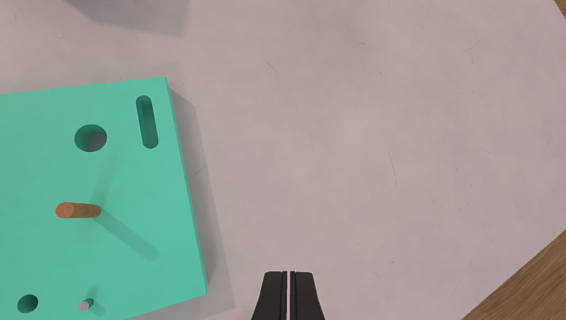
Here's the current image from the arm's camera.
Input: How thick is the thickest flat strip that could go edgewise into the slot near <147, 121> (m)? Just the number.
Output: 0.010
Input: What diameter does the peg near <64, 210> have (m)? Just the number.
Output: 0.008
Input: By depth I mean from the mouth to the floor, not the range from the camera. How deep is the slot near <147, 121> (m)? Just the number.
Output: 0.017
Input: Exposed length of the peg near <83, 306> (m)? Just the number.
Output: 0.006
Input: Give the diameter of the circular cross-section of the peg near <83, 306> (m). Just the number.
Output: 0.005
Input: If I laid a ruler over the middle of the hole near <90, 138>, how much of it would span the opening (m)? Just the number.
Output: 0.018
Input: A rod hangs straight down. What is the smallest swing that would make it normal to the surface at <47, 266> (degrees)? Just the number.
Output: 0
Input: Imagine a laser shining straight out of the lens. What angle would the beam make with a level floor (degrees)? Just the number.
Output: 73
